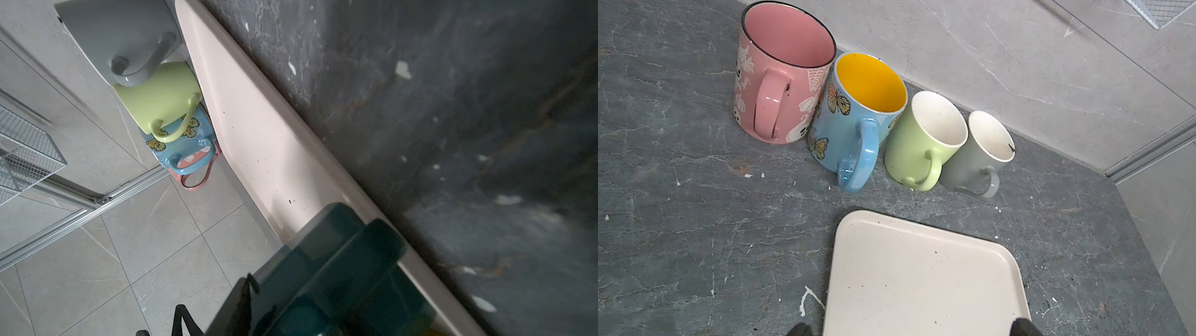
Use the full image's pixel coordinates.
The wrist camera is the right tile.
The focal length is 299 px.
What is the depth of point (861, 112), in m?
0.293
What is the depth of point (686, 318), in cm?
23.5
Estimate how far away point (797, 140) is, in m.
0.372
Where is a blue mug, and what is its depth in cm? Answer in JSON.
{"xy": [855, 121], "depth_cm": 30.1}
